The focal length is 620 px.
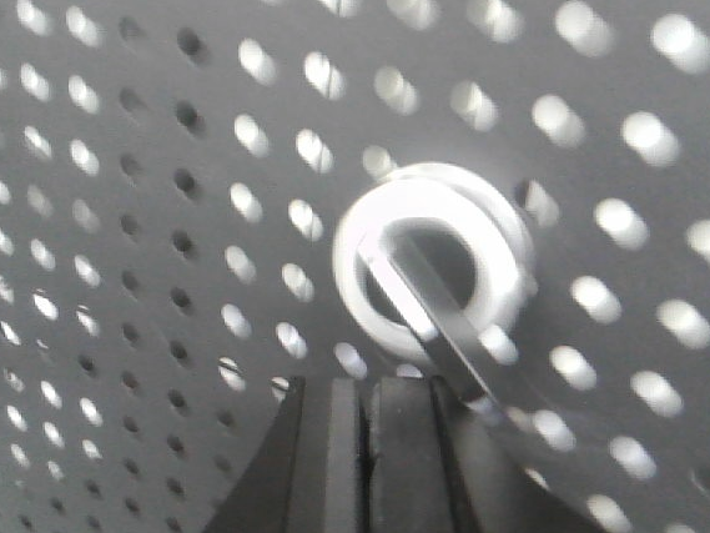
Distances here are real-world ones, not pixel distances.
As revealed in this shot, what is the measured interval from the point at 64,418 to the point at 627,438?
0.555ft

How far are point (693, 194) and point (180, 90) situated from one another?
11.7 cm

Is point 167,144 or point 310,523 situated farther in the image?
point 167,144

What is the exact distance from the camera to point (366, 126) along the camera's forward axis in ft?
0.462

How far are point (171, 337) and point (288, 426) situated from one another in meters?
0.088

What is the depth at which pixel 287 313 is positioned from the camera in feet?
0.535

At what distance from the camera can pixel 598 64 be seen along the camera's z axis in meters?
0.115

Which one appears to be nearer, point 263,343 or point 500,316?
point 500,316

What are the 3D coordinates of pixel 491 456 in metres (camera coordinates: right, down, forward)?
(0.019, 0.027, 0.087)

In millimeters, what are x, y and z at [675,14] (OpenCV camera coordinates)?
(56, -44, 108)

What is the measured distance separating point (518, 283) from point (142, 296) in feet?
0.328

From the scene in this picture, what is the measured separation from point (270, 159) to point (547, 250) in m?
0.068

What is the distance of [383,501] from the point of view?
0.080 meters

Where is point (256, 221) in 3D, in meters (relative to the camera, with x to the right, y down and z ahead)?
(-0.024, -0.011, 0.154)

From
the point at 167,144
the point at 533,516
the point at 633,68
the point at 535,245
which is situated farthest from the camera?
the point at 167,144

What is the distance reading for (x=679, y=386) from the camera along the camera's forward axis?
136mm

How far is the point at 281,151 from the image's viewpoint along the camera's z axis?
14.9 centimetres

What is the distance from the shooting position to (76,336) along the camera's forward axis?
19.3cm

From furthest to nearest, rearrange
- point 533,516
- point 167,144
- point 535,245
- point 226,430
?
point 226,430 → point 167,144 → point 535,245 → point 533,516

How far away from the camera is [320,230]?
0.155 meters

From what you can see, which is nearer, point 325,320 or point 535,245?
point 535,245

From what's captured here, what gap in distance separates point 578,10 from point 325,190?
6.7cm

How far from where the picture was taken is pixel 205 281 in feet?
0.537
